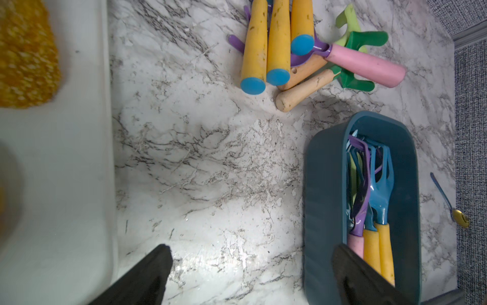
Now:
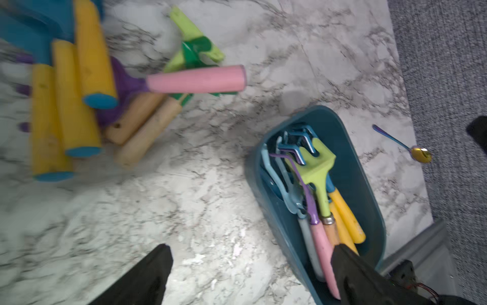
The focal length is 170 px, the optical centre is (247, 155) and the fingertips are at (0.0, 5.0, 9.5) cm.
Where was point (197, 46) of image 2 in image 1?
[368, 39]
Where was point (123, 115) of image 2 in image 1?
[301, 65]
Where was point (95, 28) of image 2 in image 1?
out of view
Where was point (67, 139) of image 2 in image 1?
[278, 61]
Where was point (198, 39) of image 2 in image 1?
[371, 33]
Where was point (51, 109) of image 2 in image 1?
[267, 33]
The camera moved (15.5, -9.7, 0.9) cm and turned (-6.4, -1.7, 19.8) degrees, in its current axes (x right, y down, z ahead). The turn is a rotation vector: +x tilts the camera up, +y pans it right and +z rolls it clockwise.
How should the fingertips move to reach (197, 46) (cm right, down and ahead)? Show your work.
In image 1: (368, 39)
Lens distortion: small
Corrected for the turn = (368, 39) rotated by (6.4, 1.7, -19.8) degrees = (333, -35)
Parallax in x = 333 - 197 = 136 px
Pixels from centre = 333 - 247 = 86 px
Depth = (focal length · move right - pixels from centre · move ahead) / parallax = (170 · 15.5 - 86 · 0.9) / 136 = (2635 - 77.4) / 136 = 2557.6 / 136 = 18.8 cm
Right of the camera ≈ -5.6 cm
Down from the camera ≈ -11.2 cm
From the fingertips = (right, down, depth) - fingertips = (-5.6, -11.2, 18.8) - (0.0, 5.0, 9.5) = (-5.6, -16.2, 9.3) cm
Between the fingers? no
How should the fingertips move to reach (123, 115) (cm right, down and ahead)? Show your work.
In image 1: (301, 65)
Lens distortion: small
Corrected for the turn = (301, 65) rotated by (6.4, 1.7, -19.8) degrees = (271, 23)
Parallax in x = 271 - 123 = 148 px
Pixels from centre = 271 - 247 = 24 px
Depth = (focal length · move right - pixels from centre · move ahead) / parallax = (170 · 15.5 - 24 · 0.9) / 148 = (2635 - 21.6) / 148 = 2613.4 / 148 = 17.7 cm
Right of the camera ≈ -13.0 cm
Down from the camera ≈ -3.9 cm
From the fingertips = (right, down, depth) - fingertips = (-13.0, -3.9, 17.7) - (0.0, 5.0, 9.5) = (-13.0, -8.9, 8.2) cm
Between the fingers? no
